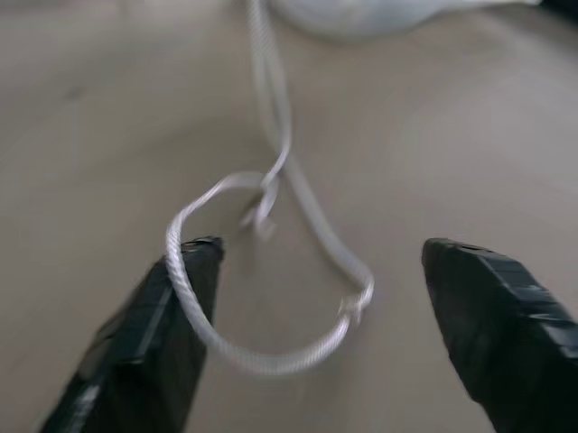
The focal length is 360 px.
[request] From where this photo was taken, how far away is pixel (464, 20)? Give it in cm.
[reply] 26.0cm
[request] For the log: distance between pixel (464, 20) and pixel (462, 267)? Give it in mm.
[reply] 256mm
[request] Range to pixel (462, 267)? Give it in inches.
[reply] 3.1in
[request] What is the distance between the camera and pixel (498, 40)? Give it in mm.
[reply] 250mm
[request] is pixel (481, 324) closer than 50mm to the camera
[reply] no
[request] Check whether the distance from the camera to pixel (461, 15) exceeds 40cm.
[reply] no
